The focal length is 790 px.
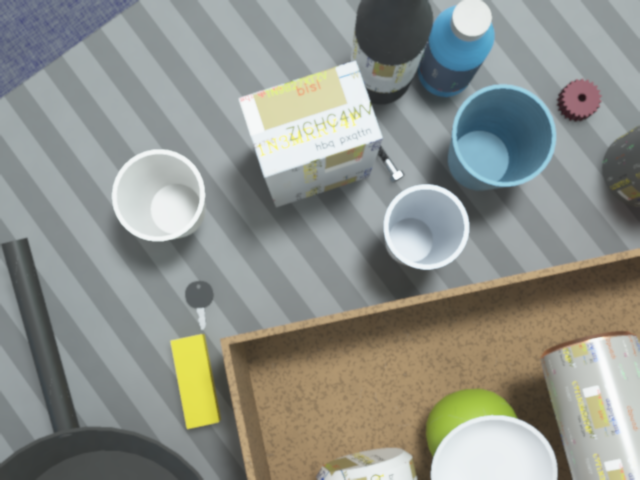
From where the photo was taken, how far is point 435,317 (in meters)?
0.721

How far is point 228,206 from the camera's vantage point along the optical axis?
0.733m

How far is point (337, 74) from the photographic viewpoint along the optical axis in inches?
22.94

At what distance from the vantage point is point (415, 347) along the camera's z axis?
0.718m

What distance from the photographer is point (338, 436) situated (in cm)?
71.0

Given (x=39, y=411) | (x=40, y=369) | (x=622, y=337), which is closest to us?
(x=622, y=337)

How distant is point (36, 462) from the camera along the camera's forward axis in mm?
689

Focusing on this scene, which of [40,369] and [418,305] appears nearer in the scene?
[40,369]

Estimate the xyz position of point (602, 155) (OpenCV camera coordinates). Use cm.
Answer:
(26.6, -7.9, 73.9)

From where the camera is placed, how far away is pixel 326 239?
2.396ft

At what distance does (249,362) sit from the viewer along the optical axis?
716 millimetres

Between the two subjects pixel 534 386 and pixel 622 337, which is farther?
pixel 534 386

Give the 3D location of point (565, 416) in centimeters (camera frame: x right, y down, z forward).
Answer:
(18.2, 13.1, 58.2)

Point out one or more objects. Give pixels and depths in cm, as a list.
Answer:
- gear (579, 100): 74.3 cm
- bolt (390, 165): 72.7 cm

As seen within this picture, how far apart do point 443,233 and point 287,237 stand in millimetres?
145

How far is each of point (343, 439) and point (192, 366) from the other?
0.151 metres

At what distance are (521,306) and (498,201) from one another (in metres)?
0.100

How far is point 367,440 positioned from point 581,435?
0.680ft
